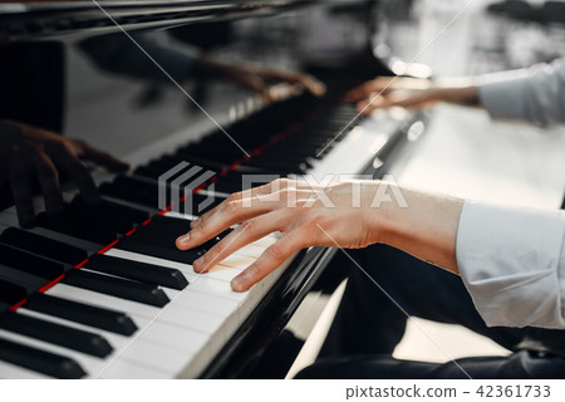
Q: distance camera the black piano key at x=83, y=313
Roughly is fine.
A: 56 cm
